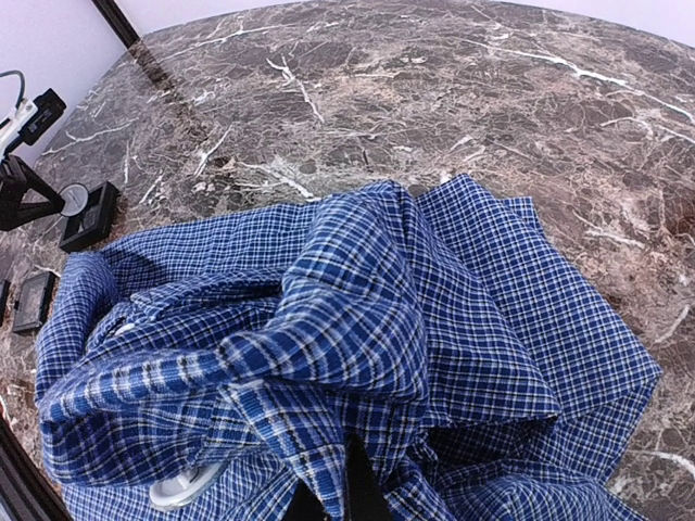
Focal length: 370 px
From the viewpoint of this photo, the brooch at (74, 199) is 35.2 centimeters away.
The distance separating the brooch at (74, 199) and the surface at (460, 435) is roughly 44.2 centimeters.
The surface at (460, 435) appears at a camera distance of 17.2 centimeters.
